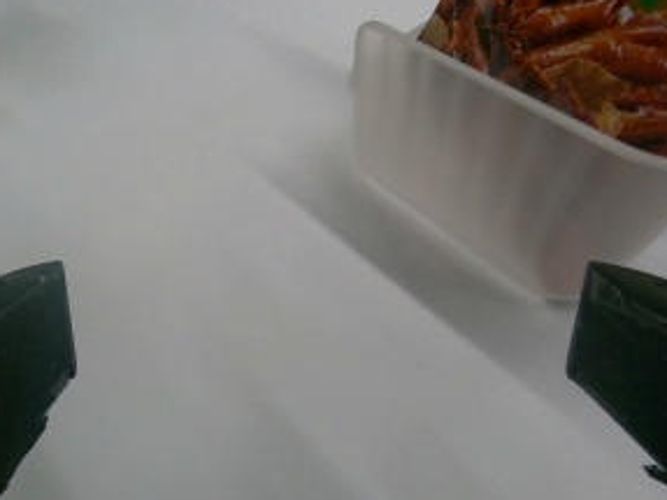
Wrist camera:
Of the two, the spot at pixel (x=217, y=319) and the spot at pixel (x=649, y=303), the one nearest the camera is the spot at pixel (x=649, y=303).
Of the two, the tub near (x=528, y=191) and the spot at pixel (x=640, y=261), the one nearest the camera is the tub near (x=528, y=191).
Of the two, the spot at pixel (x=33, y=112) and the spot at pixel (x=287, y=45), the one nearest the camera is the spot at pixel (x=33, y=112).
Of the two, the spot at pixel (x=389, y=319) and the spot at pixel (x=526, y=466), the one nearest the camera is the spot at pixel (x=526, y=466).
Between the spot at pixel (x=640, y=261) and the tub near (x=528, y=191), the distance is 9.1 centimetres.
